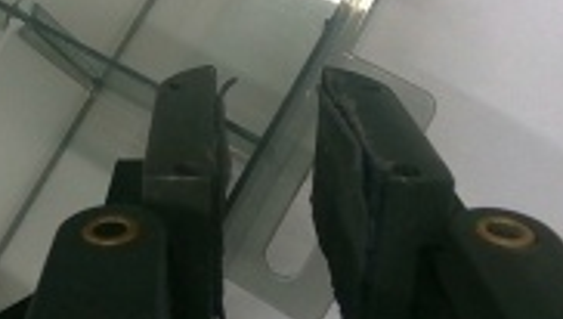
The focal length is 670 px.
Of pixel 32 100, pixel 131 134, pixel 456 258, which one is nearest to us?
pixel 456 258

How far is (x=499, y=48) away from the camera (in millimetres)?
144

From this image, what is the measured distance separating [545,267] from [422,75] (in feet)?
0.271

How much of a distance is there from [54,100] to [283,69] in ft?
0.161

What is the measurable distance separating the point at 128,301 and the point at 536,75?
110mm

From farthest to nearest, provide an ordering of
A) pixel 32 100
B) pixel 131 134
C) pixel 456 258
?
pixel 131 134
pixel 32 100
pixel 456 258

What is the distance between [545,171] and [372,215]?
7.7cm

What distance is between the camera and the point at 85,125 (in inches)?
5.80

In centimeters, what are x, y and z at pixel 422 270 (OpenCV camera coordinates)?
(1.5, 1.2, 7.5)

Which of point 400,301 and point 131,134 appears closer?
point 400,301

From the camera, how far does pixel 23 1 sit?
110 millimetres

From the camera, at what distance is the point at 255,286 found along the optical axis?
0.303 ft

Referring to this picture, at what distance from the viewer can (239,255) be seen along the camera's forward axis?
9.2cm

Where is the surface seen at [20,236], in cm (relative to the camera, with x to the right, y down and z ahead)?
(-5.8, 1.7, 14.5)

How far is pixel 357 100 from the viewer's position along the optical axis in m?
0.089

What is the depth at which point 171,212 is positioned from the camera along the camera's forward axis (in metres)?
0.073

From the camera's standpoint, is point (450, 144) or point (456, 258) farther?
point (450, 144)

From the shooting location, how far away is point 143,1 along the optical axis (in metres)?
0.150

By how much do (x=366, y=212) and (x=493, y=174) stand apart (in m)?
0.072

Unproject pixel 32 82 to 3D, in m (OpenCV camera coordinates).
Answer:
(-0.047, -0.014, 0.122)

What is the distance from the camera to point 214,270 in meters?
0.077

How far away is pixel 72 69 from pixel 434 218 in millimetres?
86
